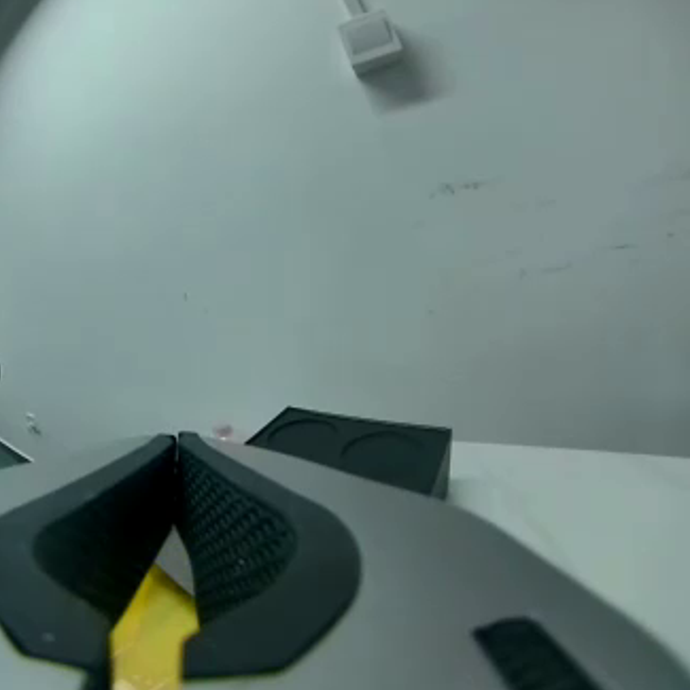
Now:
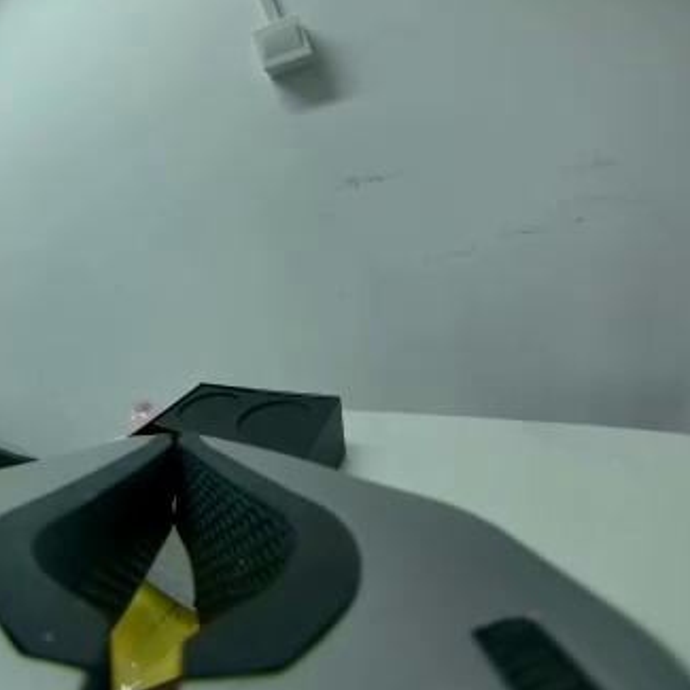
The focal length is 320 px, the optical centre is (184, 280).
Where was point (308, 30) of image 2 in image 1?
[396, 25]
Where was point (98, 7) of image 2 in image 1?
[163, 6]
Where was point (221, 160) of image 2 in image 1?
[303, 163]
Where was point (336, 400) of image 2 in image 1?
[448, 433]
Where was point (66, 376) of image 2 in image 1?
[124, 384]
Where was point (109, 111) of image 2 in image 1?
[178, 112]
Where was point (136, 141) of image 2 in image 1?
[209, 143]
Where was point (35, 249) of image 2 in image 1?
[97, 254]
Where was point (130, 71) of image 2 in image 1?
[201, 70]
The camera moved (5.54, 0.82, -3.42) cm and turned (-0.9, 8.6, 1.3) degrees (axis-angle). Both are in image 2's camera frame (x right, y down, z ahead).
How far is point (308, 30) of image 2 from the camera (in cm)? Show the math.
In image 1: (396, 25)
Lens distortion: too large to triangulate
Estimated depth ≈ 47.1 cm
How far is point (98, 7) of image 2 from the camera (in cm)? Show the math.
In image 1: (163, 6)
Lens distortion: too large to triangulate
Estimated depth ≈ 66.2 cm
